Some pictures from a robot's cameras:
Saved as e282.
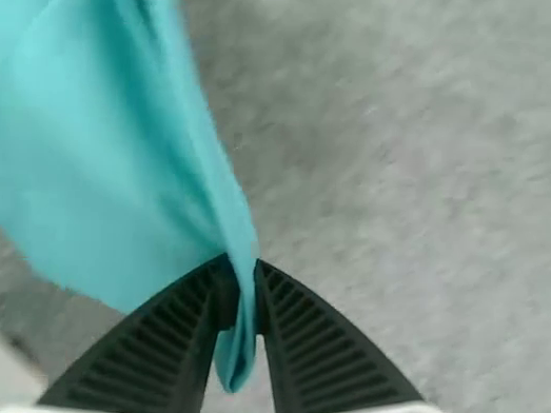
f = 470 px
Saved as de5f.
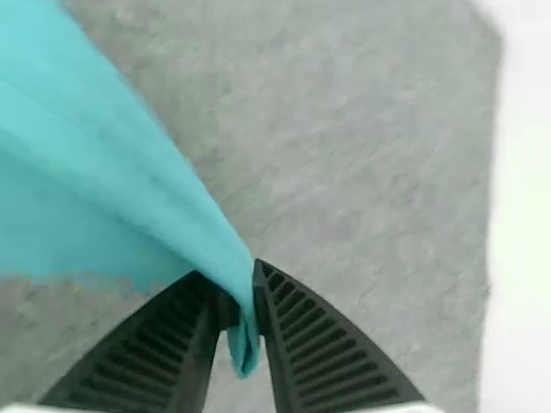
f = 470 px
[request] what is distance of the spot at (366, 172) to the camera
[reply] Approx. 36.6 cm
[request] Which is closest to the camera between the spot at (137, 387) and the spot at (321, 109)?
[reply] The spot at (137, 387)
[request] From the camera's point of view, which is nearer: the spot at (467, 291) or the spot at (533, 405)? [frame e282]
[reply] The spot at (467, 291)
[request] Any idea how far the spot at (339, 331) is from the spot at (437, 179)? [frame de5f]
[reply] Approx. 36.3 cm
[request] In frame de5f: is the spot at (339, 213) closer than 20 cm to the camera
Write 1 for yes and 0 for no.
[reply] 0
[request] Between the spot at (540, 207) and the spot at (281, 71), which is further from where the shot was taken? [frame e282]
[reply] The spot at (540, 207)
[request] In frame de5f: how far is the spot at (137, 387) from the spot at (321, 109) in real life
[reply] Approx. 27.8 cm
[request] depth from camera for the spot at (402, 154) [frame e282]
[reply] Approx. 28.6 cm
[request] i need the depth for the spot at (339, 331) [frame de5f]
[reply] Approx. 10.1 cm
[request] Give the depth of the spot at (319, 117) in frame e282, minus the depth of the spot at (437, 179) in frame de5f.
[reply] -17.8 cm
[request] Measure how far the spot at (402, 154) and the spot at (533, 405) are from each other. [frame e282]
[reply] Approx. 24.8 cm
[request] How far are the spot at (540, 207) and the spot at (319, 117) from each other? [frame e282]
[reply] Approx. 20.2 cm
